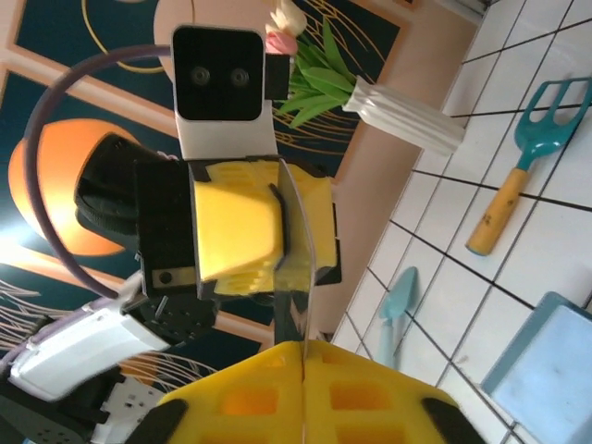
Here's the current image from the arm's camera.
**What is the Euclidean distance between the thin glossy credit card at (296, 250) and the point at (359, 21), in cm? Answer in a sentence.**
Between the thin glossy credit card at (296, 250) and the point at (359, 21), the distance is 70.1 cm.

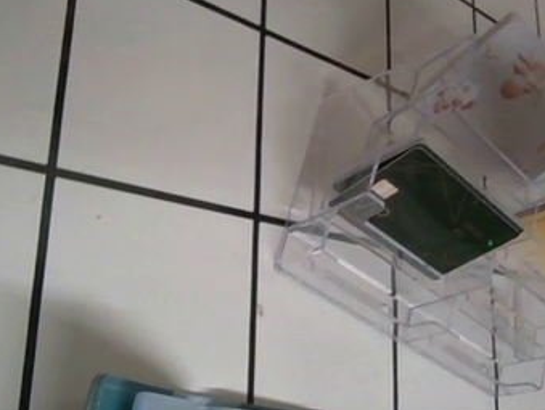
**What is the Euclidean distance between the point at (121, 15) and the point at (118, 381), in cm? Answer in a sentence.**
Between the point at (121, 15) and the point at (118, 381), the distance is 16.0 cm.

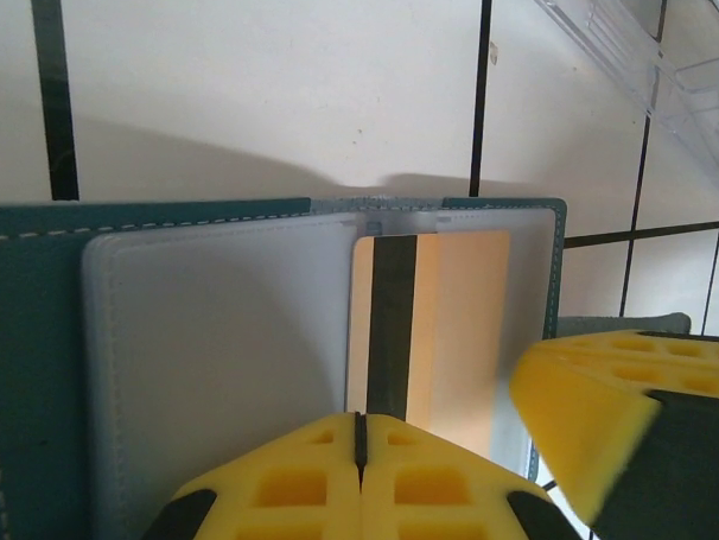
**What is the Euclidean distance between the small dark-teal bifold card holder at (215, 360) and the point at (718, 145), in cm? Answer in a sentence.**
Between the small dark-teal bifold card holder at (215, 360) and the point at (718, 145), the distance is 25.5 cm.

